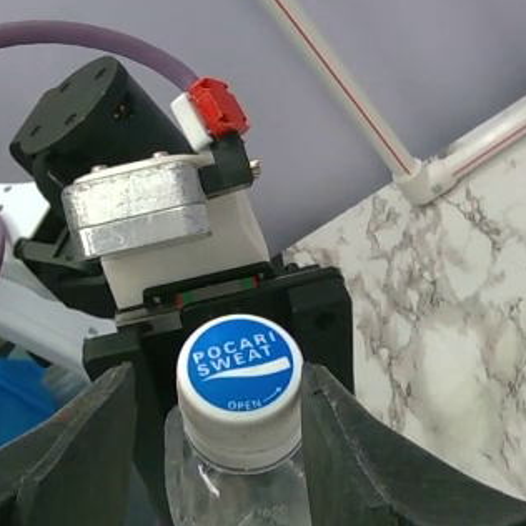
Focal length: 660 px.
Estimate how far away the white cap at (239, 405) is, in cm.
15.5
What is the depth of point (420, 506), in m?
0.069
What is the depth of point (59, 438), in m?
0.098
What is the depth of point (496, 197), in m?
0.647
